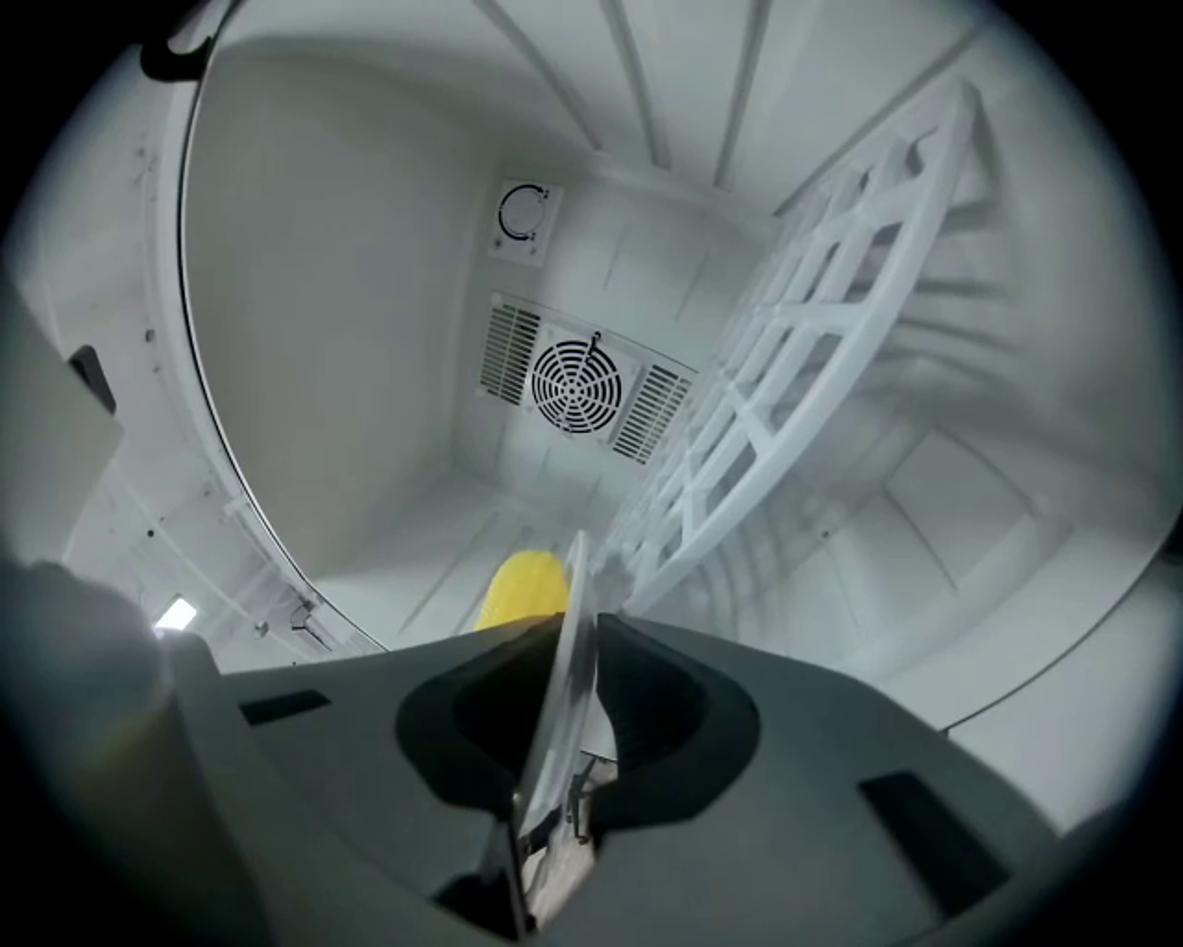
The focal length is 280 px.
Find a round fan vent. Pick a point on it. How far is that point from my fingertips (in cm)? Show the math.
Where the fingertips would meet: at (564, 607), depth: about 10.7 cm
Round fan vent: at (583, 385), depth: about 23.2 cm
Ahead = object depth - fingertip depth = 23.2 - 10.7 = 12.5 cm
Right of the fingertips: about 0.8 cm
Down from the fingertips: about -13.1 cm
Distance = sqrt(ahead^2 + right^2 + down^2) = sqrt(12.5^2 + 0.8^2 + (-13.1)^2) = 18.1 cm
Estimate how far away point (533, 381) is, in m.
0.248
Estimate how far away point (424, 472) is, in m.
0.303
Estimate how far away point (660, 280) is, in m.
0.175
